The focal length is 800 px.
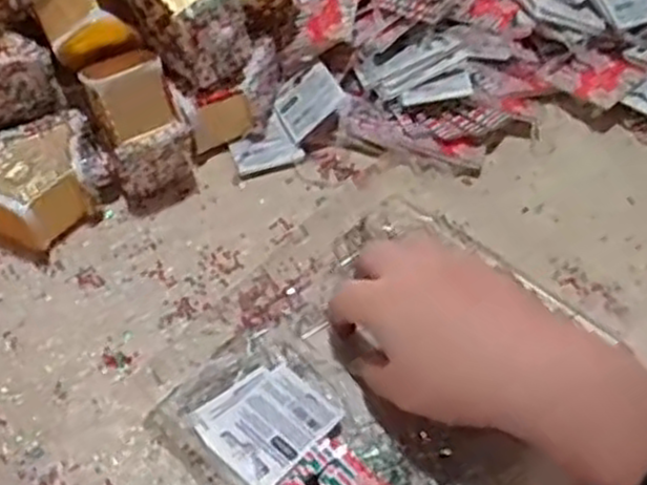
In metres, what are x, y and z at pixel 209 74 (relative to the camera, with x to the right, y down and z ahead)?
(-0.072, -0.106, 0.496)

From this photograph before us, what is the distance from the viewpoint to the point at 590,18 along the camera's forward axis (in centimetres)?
54.6

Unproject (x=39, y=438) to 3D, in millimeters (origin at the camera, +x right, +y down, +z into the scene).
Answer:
(-148, 102, 413)

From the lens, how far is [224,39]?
47.6 centimetres

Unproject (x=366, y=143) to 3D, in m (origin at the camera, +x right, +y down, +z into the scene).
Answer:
(0.027, -0.065, 0.525)

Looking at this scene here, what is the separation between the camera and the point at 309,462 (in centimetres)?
39.1

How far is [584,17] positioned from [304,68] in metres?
0.192

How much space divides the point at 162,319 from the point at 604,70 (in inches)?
13.16

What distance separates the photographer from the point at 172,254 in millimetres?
484

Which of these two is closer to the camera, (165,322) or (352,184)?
(165,322)

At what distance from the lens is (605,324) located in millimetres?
455

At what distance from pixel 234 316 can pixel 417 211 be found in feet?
0.437

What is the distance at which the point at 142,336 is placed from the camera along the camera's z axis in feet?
1.474

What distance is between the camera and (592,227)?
0.497 m

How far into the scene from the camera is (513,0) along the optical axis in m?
0.570

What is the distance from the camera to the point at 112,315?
0.458 metres

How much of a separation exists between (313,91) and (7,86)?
7.60 inches

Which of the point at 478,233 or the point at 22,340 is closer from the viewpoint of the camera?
the point at 22,340

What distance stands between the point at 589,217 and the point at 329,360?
0.189m

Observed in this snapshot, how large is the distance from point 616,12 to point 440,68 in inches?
5.12
